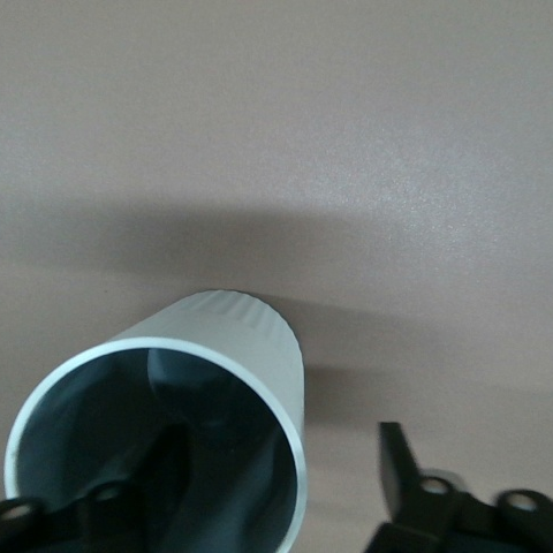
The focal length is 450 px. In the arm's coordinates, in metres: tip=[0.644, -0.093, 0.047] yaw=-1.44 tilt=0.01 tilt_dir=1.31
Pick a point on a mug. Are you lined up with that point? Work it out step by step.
Mug: pixel (236, 433)
Going straight down, the gripper lands at: (283, 440)
Error right in the image ≈ -0.025 m
Error up in the image ≈ -0.018 m
Image right, in the arm's axes = (cos(yaw), sin(yaw)) = (cos(-1.44), sin(-1.44)) = (0.130, -0.991)
Image up, in the arm's axes = (-sin(yaw), cos(yaw)) = (0.991, 0.130)
Move = error right × image right + error up × image up = -0.025 × (0.130, -0.991) + (-0.018) × (0.991, 0.130) = (-0.021, 0.022) m
New position = tip + move = (0.644, -0.093) + (-0.021, 0.022) = (0.623, -0.071) m
Length of the move = √((-0.021)² + 0.022²) = 0.030 m
Lined up (within 0.02 m)? 0.030 ≥ 0.02, so no
